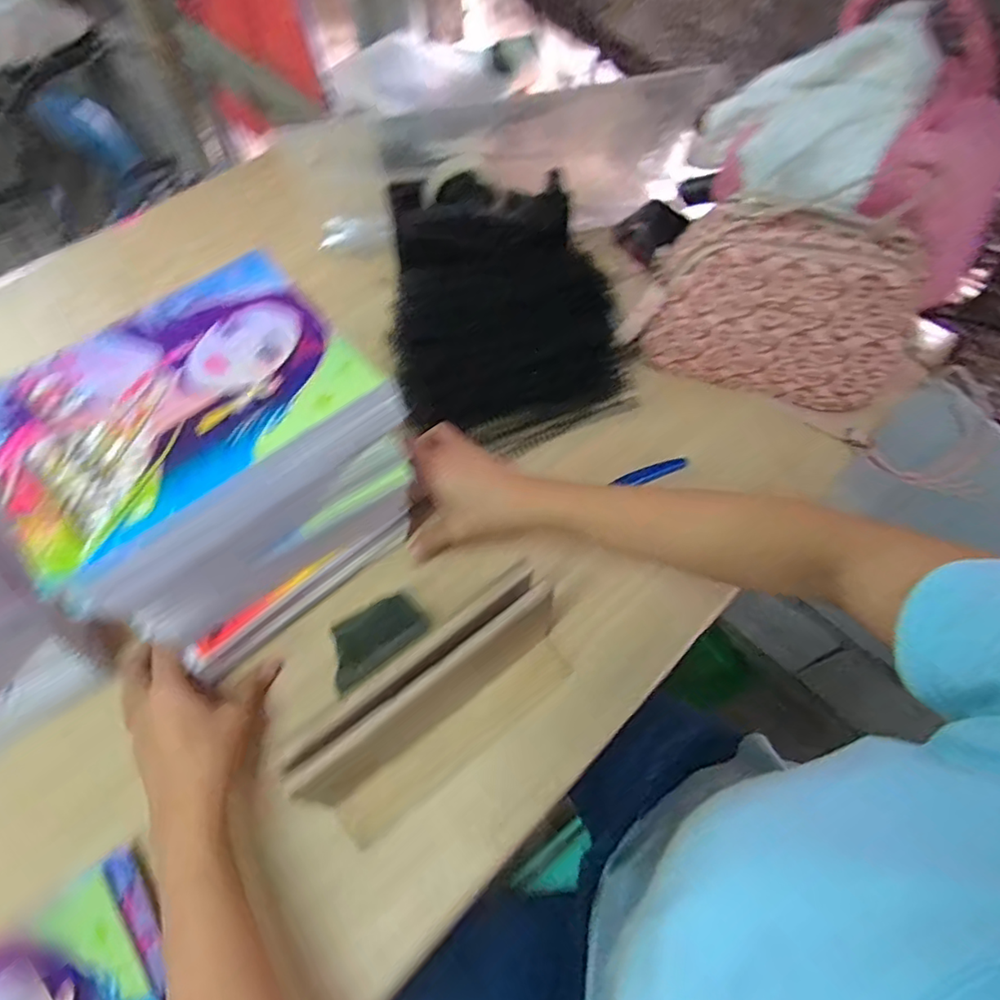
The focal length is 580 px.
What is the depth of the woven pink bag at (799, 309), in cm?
51.7
